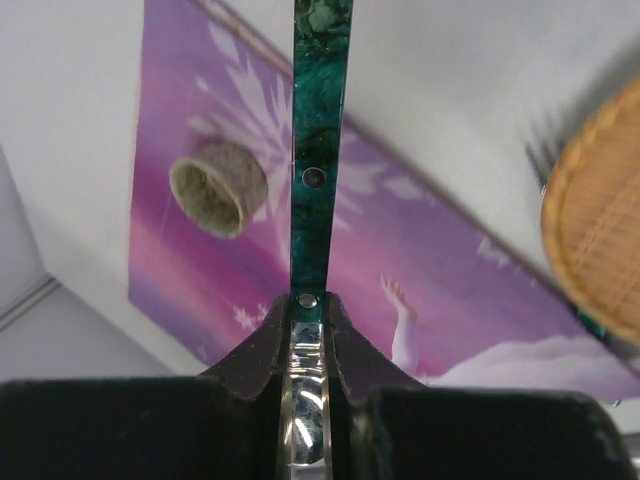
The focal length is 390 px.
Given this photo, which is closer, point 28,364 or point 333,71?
point 333,71

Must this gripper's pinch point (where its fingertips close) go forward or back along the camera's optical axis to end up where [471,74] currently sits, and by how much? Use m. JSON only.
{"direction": "forward", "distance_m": 0.040}

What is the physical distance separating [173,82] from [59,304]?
2.690 feet

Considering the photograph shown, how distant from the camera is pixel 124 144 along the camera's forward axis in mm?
381

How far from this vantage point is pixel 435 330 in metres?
0.319

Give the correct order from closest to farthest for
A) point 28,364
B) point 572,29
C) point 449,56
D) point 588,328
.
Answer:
point 572,29 < point 449,56 < point 588,328 < point 28,364

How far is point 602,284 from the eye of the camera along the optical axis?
0.673 feet

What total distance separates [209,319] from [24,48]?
36.4cm

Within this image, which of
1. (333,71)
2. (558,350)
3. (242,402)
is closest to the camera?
(242,402)

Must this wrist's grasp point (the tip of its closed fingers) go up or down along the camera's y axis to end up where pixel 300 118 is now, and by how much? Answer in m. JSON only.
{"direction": "up", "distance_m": 0.049}

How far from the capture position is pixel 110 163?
419mm

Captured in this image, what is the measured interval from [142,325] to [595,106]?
0.775m

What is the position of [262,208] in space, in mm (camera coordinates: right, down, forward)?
(-49, -30, 333)

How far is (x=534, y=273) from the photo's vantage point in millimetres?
241

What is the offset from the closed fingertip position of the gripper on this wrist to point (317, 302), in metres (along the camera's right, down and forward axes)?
(0.003, -0.002, -0.027)

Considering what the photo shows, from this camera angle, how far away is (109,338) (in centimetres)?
90.3

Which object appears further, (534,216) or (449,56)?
(534,216)

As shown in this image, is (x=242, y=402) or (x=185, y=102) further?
(x=185, y=102)

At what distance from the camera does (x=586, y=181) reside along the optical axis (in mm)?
178

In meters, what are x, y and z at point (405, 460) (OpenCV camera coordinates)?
(0.007, 0.017, 0.030)

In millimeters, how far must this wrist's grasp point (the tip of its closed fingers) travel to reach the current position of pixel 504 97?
136

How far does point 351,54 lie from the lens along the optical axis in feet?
0.699

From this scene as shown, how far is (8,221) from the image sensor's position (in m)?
0.659

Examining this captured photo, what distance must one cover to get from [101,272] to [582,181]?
70.8 cm

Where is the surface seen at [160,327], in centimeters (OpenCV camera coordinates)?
(-28.5, 15.0, 69.8)

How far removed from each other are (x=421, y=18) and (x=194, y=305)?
0.465 metres

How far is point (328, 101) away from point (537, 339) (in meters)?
0.255
